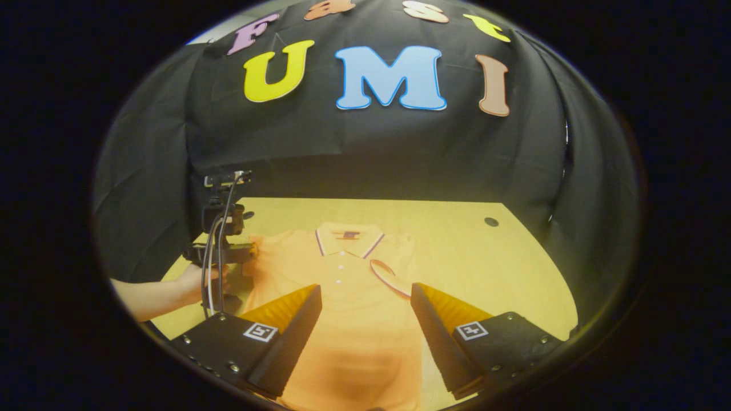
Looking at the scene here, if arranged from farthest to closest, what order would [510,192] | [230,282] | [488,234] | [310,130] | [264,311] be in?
1. [510,192]
2. [310,130]
3. [488,234]
4. [230,282]
5. [264,311]

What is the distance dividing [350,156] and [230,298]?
55.3cm

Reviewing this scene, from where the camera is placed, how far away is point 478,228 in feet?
1.495

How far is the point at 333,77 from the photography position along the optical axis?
0.430 meters

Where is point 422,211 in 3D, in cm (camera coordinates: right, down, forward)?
(17.4, 0.5, 55.0)

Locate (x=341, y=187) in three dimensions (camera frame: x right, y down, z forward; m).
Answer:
(-0.088, -0.089, 0.622)

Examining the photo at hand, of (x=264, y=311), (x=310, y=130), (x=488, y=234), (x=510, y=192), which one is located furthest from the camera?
(x=510, y=192)

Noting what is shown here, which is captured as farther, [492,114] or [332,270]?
[492,114]

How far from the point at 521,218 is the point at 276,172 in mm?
1003

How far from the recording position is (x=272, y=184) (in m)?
0.625

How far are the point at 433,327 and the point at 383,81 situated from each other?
63.5 centimetres

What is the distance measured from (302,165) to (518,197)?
850 millimetres

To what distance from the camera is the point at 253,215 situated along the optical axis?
52.1cm

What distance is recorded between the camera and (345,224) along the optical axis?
49.5 cm

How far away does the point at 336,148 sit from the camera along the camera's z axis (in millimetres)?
549

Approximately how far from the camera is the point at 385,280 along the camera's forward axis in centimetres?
30.7

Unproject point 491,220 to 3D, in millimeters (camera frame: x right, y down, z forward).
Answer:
(404, 38, 486)

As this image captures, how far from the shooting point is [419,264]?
14.11 inches

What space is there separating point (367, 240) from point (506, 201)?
63.2cm

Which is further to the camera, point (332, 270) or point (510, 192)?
point (510, 192)

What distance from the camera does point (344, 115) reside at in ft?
1.627

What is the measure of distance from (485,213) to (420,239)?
0.295 metres

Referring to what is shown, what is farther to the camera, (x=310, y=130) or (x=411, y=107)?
(x=310, y=130)
